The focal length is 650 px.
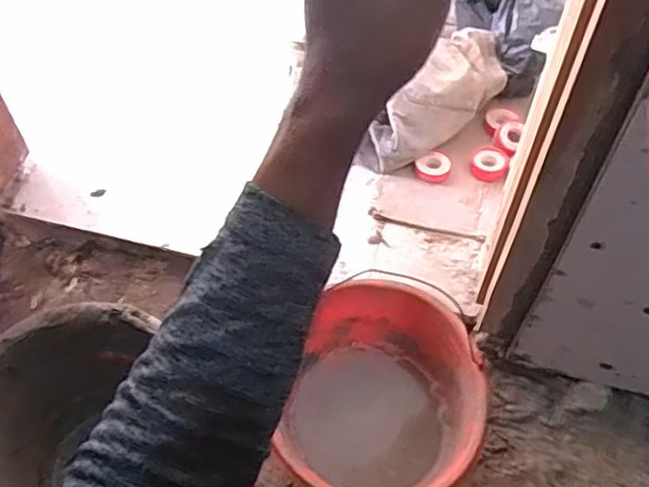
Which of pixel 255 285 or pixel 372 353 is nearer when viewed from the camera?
pixel 255 285

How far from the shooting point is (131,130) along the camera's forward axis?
1164mm

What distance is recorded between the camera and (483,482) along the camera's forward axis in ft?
2.529

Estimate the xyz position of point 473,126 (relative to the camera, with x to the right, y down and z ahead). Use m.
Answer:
(0.242, -0.190, 1.046)

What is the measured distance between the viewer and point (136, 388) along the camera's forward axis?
323 millimetres

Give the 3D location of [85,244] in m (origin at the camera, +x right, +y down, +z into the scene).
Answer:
(-0.361, 0.002, 0.974)

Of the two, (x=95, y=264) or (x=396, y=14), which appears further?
(x=95, y=264)

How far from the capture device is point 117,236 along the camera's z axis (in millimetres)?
1004

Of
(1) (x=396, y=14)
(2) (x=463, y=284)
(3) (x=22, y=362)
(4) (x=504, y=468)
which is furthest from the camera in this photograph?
(2) (x=463, y=284)

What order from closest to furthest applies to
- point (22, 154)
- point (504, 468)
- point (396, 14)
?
1. point (396, 14)
2. point (504, 468)
3. point (22, 154)

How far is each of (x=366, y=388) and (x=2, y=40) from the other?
2.267ft

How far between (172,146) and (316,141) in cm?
98.6

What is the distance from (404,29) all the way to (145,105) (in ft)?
3.215

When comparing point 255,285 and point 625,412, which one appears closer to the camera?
point 255,285

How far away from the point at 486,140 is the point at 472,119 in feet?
0.157

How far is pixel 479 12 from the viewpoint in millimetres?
1129

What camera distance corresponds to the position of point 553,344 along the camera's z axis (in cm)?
76.2

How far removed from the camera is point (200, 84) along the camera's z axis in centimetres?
126.6

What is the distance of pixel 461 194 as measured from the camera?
0.969 meters

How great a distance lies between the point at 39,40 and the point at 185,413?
2.784 ft

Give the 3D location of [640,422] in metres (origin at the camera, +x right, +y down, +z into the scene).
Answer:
(0.397, 0.225, 0.811)

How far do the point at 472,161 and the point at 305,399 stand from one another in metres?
0.462

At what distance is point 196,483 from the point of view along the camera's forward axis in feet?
1.017
